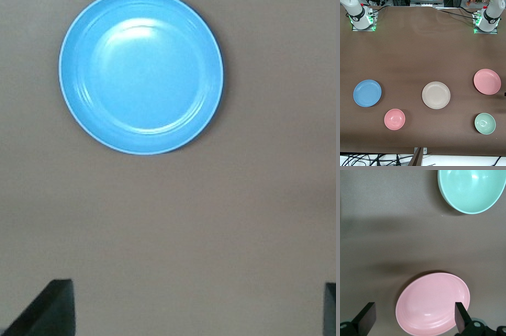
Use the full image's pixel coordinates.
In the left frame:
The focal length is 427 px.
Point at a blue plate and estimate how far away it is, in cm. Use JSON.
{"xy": [142, 71], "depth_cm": 53.0}
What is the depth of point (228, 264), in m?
0.59
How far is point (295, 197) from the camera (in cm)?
56.9
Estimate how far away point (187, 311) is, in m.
0.61
